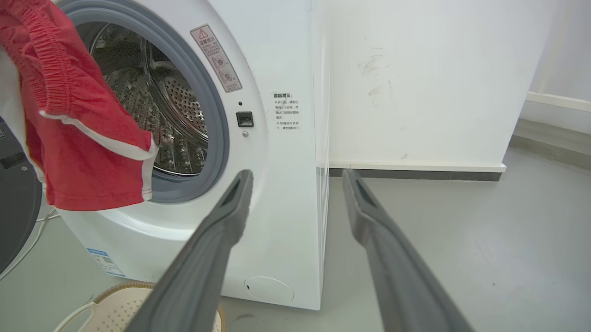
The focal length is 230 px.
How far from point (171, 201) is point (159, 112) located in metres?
0.452

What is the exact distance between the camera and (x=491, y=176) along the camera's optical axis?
0.884 meters

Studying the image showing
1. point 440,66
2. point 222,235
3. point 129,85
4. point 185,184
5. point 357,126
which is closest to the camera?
point 222,235

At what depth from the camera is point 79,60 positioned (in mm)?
216

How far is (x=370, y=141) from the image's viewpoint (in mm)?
923

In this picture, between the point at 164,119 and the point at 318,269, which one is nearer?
the point at 318,269

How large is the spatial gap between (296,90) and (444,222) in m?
0.749

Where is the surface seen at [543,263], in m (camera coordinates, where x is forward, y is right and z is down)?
(0.582, 0.693, 0.278)

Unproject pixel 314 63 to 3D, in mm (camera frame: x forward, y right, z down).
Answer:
(267, 24, -117)

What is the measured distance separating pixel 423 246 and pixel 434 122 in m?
0.452

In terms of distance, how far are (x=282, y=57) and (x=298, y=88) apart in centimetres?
3.8

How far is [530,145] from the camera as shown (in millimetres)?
1078

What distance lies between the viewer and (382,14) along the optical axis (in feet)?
2.308

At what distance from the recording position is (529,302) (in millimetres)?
503

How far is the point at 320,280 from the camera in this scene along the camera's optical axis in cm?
46.9

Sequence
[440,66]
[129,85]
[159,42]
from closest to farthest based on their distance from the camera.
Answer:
1. [159,42]
2. [129,85]
3. [440,66]

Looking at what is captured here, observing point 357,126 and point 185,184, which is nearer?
point 185,184

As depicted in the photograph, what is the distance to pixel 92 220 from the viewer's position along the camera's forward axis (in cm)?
49.3

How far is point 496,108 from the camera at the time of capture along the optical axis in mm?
761

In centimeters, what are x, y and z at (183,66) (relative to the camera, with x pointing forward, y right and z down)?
(29.3, -14.3, -12.6)

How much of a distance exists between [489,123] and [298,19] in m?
0.893

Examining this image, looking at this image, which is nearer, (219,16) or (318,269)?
(219,16)

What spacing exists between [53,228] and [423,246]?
4.559ft
